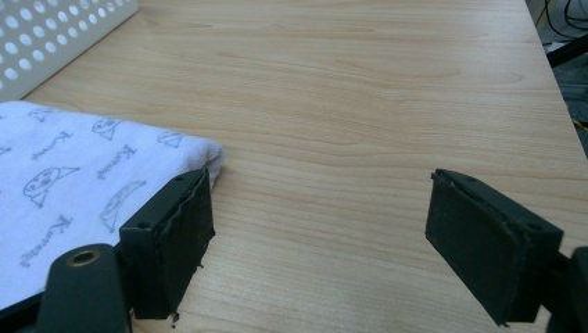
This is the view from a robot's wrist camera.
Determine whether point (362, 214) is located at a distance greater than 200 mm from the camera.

No

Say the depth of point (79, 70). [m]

0.297 m

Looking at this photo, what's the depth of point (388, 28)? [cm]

28.4 cm

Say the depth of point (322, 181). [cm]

17.8 cm

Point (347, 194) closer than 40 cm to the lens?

Yes

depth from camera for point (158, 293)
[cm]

6.6 cm

